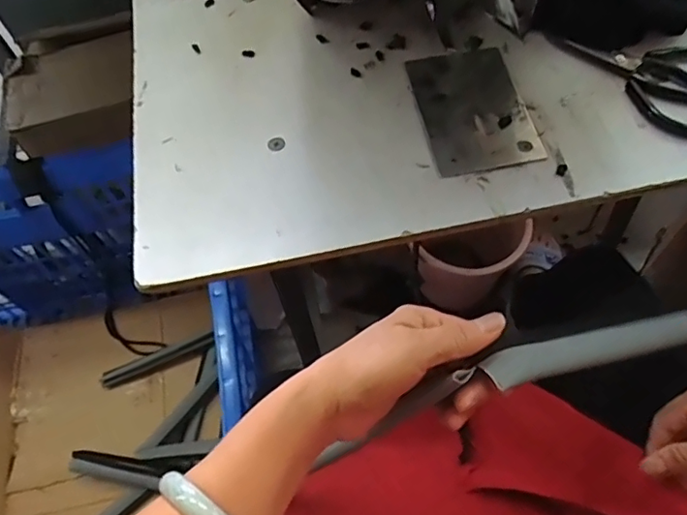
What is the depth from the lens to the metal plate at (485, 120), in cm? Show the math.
Edge pixels: (457, 52), (494, 169)
Actual span across the line of sight ≈ 11.1 cm
Span in pixels = √((494 - 457)² + (169 - 52)²) = 123 px
Focal length ≈ 550 px
Distance = focal length · actual span / span in pixels = 550 · 11.1 / 123 = 49.6 cm
